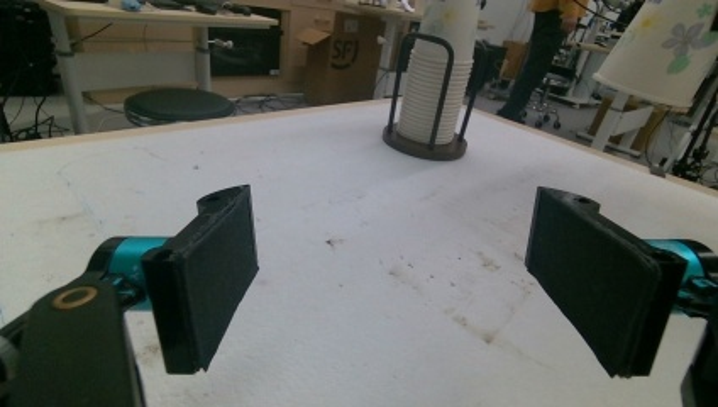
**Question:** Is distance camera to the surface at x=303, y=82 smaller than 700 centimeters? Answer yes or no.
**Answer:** Yes

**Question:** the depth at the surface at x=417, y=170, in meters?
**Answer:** 0.399

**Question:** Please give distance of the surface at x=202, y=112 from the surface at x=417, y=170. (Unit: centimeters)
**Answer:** 87.4

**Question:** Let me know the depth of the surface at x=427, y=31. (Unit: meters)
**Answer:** 0.395

